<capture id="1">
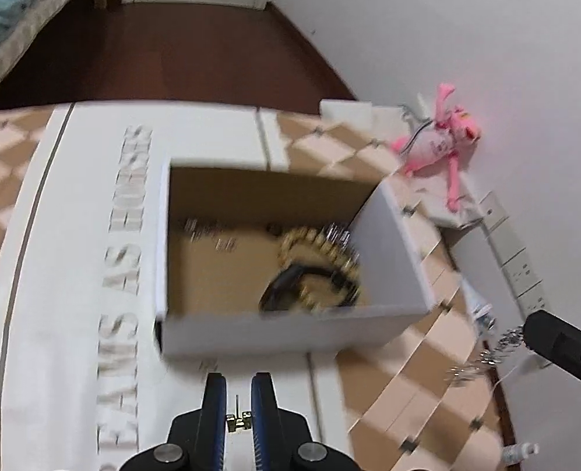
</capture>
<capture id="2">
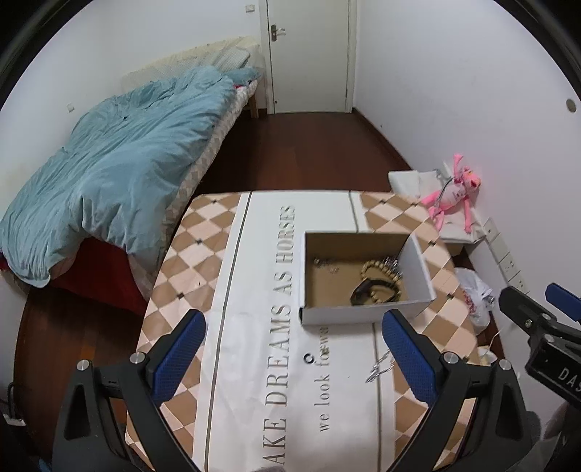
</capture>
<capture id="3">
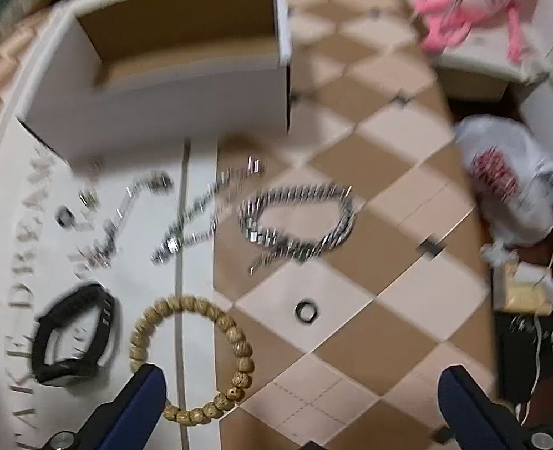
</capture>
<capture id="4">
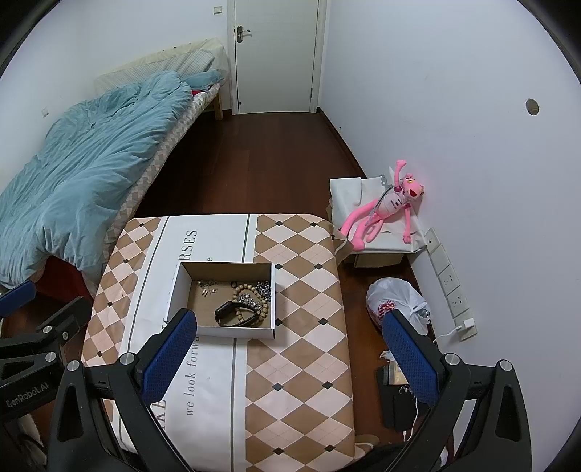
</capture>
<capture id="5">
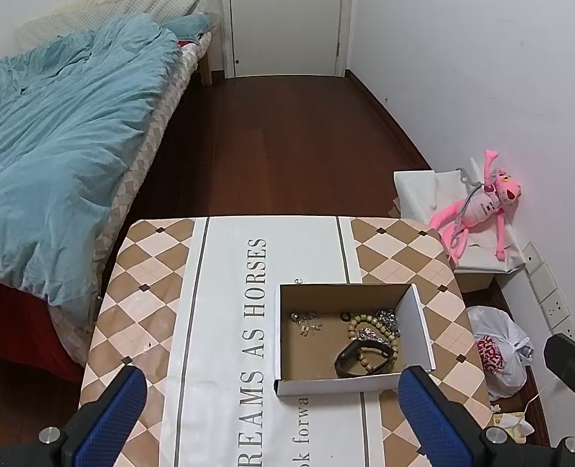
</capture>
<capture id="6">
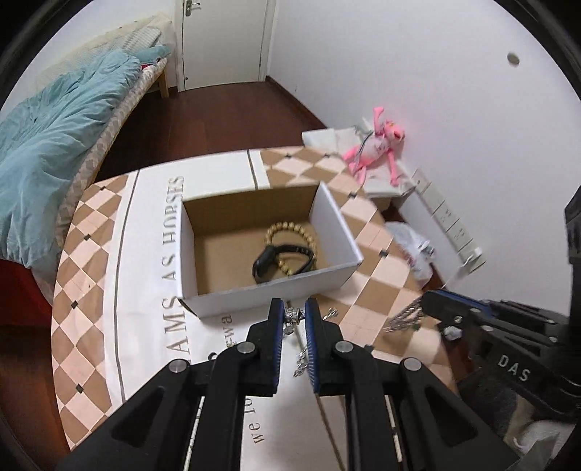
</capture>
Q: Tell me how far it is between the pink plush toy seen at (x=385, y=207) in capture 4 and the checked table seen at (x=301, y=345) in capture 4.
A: 705 millimeters
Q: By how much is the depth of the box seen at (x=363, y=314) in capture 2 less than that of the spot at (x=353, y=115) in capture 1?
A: 712 millimeters
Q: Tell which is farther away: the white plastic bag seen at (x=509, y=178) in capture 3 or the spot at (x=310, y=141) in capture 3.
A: the white plastic bag seen at (x=509, y=178) in capture 3
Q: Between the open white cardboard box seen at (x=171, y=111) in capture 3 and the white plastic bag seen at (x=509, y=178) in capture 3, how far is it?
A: 563 millimeters
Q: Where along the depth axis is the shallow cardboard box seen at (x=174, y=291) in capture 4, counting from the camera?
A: 347 millimeters
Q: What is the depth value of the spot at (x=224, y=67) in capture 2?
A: 1496 millimeters
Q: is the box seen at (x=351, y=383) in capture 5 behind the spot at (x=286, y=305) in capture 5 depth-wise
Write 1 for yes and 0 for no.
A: 0
